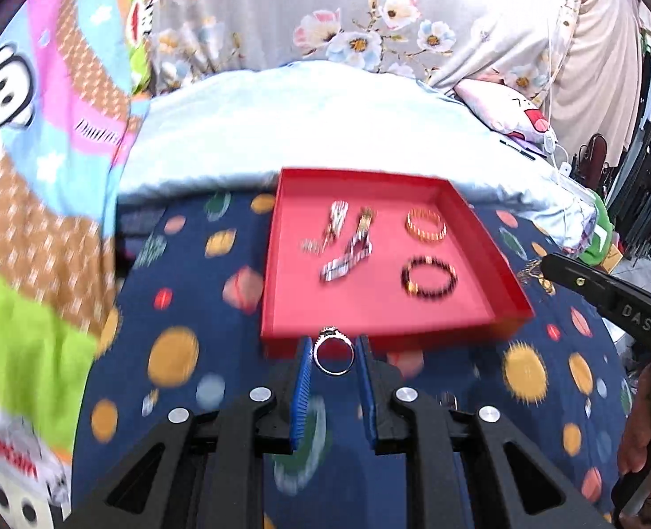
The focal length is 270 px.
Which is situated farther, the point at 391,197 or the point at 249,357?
the point at 391,197

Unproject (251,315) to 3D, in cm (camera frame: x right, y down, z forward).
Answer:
(-6.7, 4.6, 24.0)

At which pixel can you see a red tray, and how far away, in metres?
(484, 232), 0.281 metres

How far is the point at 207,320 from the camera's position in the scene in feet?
0.758

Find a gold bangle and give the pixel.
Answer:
(426,225)

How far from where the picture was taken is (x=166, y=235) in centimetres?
31.1

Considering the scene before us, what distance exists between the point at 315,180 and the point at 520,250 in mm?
328

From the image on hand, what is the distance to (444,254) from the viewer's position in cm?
31.7

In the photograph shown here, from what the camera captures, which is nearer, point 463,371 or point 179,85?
point 463,371

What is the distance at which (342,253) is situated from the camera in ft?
0.993

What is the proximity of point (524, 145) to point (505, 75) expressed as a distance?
41.2 cm

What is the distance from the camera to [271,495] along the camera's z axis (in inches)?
5.34

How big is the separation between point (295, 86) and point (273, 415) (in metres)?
0.924

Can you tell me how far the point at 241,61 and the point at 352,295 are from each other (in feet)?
3.467

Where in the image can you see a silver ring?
[333,352]

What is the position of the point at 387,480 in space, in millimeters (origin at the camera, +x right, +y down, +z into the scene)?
(43, 155, 148)

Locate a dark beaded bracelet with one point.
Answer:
(430, 277)

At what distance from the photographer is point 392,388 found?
0.260 ft

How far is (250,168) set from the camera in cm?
35.3

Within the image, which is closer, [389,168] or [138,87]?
[389,168]

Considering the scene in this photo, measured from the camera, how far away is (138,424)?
0.153 m
